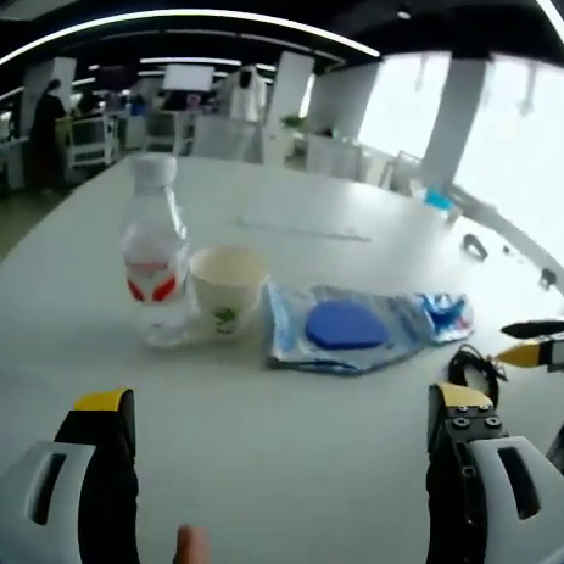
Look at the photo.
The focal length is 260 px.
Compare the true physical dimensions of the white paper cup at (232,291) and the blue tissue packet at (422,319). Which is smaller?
white paper cup
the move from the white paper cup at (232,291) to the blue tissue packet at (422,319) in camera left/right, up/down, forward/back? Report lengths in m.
0.247 right, 0.047 down, 0.107 forward
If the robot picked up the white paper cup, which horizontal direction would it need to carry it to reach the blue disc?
right
